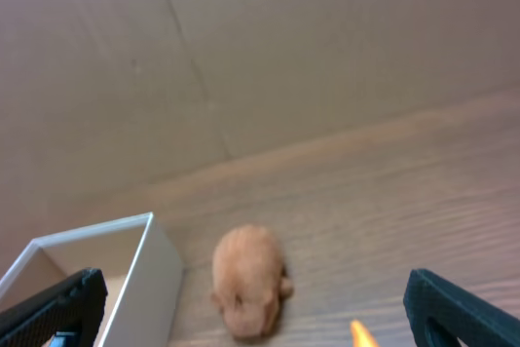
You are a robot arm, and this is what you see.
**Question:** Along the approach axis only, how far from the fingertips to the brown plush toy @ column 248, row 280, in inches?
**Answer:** 6.5

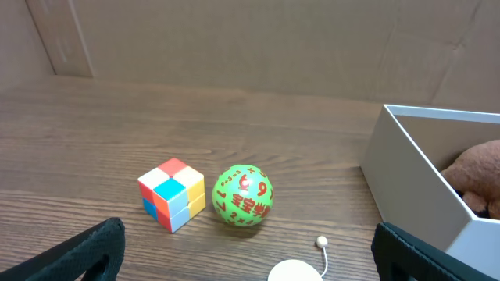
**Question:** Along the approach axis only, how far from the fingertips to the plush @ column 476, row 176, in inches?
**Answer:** 7.1

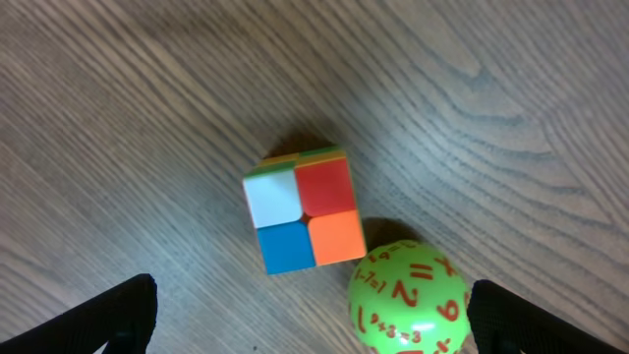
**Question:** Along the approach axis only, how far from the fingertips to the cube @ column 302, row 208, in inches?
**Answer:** 2.2

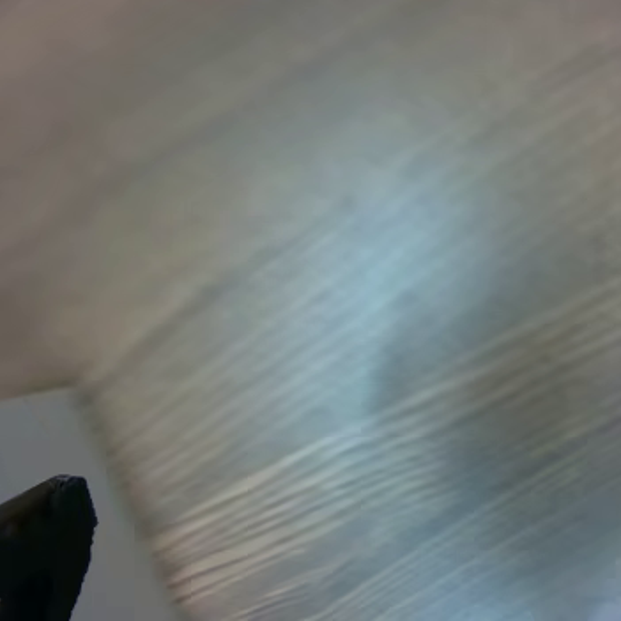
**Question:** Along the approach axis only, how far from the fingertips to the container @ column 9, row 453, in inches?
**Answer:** 6.7

